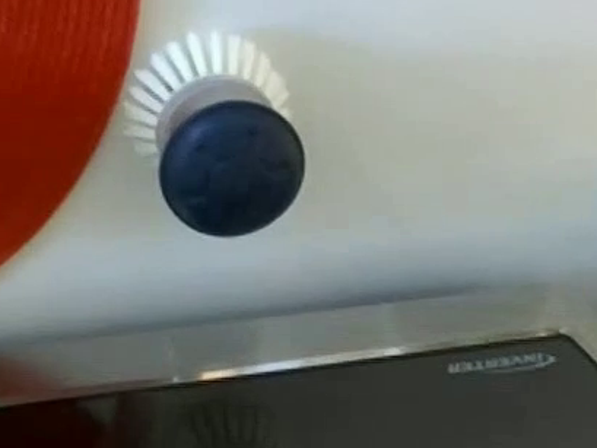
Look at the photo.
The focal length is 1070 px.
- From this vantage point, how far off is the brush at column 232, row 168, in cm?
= 41.5
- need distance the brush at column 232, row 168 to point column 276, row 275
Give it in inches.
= 4.9
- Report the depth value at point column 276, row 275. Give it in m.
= 0.530
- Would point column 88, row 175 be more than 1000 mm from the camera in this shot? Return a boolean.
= false
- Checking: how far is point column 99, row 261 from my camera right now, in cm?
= 50.6
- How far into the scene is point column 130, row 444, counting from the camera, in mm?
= 136
